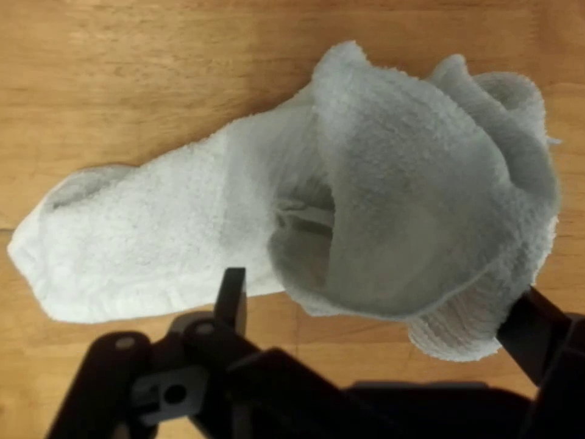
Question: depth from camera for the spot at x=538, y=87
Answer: 25.8 centimetres.

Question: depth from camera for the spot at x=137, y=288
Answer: 24.3 centimetres.

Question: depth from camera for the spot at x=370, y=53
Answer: 24.5 centimetres.

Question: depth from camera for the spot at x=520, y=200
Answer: 12.6 centimetres.

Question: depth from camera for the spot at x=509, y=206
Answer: 12.6 centimetres.

